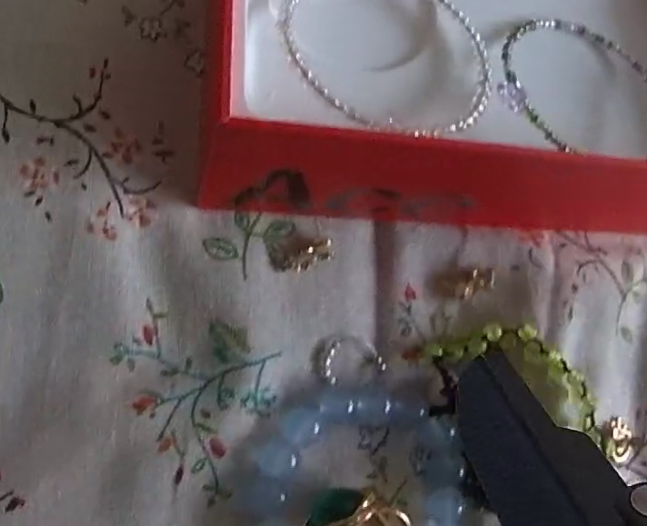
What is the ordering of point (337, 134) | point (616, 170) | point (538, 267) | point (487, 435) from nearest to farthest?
point (487, 435)
point (337, 134)
point (616, 170)
point (538, 267)

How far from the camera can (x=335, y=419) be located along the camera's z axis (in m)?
0.185

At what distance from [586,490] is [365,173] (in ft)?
0.348

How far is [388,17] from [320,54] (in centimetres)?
2.8

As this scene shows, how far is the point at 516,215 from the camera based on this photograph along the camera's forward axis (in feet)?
0.670

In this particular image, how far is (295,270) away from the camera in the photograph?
194 mm

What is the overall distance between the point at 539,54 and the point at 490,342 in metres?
0.090

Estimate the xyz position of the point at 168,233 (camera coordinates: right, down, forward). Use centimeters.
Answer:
(-4.3, -0.8, 18.2)

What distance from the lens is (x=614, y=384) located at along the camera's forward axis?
20.9cm

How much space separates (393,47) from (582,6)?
3.00 inches

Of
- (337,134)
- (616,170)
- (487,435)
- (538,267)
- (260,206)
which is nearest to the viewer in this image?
(487,435)

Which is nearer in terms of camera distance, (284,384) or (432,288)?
(284,384)

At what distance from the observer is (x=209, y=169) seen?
16.4 cm

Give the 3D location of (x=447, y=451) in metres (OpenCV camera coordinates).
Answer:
(0.038, 0.056, 0.192)

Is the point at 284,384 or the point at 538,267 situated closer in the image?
the point at 284,384

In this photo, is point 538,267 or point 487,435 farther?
point 538,267

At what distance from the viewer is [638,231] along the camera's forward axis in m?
0.224

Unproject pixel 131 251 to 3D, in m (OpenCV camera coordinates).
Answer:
(-0.052, -0.003, 0.176)

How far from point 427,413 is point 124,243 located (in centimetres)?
10.0

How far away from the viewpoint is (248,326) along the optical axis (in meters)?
0.183

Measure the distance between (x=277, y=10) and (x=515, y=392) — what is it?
120 millimetres

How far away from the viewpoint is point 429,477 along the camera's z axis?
18.8 cm

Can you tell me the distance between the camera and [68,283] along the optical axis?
168 millimetres
